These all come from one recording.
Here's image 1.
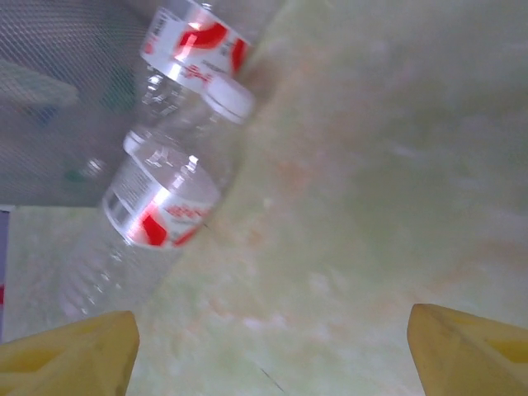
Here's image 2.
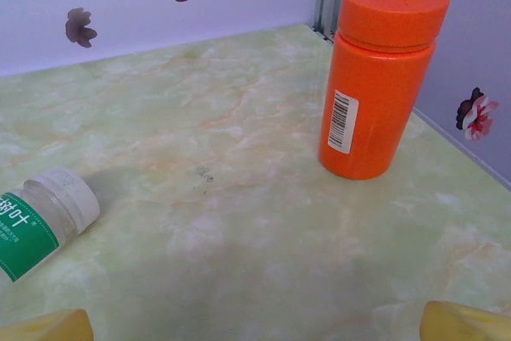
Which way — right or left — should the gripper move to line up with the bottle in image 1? Left.
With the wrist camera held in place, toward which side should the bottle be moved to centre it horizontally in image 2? Left.
